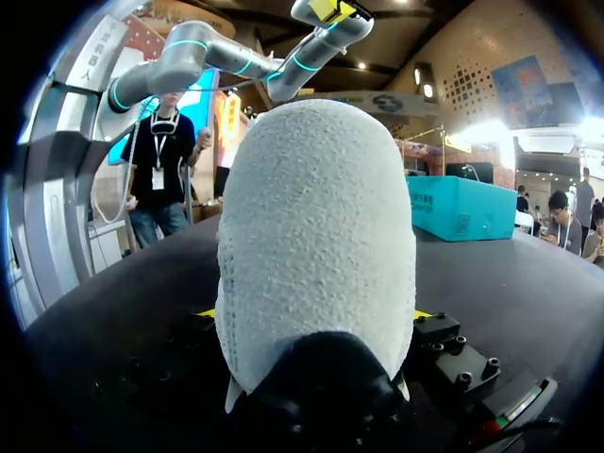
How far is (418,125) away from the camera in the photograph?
4.954m

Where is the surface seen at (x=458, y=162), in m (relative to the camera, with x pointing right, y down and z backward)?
(4.221, -2.054, -4.507)

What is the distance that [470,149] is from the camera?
4.069 m

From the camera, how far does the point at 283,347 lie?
0.154ft

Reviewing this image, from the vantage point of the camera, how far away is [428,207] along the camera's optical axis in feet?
1.418

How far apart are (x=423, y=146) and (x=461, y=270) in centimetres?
636.8

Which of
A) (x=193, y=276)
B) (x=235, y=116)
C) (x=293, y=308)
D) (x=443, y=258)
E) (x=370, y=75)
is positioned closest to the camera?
(x=293, y=308)

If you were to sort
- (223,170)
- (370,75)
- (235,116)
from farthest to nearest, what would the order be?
(370,75) > (235,116) > (223,170)

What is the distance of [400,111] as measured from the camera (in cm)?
497.9

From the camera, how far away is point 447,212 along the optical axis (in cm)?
36.1

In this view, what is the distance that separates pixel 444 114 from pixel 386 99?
1.888 metres

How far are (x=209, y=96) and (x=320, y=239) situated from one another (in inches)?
65.79

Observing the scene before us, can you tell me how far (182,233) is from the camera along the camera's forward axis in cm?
41.6

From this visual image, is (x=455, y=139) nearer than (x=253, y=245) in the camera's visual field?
No

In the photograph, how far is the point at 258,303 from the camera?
50 mm

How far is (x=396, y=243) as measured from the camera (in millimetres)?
57

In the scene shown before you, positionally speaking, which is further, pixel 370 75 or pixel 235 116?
pixel 370 75

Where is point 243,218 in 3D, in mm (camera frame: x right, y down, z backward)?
(-21, -4, -55)

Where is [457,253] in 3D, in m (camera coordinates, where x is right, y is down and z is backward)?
(0.260, 0.039, -0.296)

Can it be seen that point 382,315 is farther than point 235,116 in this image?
No

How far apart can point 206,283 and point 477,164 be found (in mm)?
6394

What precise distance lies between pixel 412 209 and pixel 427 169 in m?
5.998

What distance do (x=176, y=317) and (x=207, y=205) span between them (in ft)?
6.180
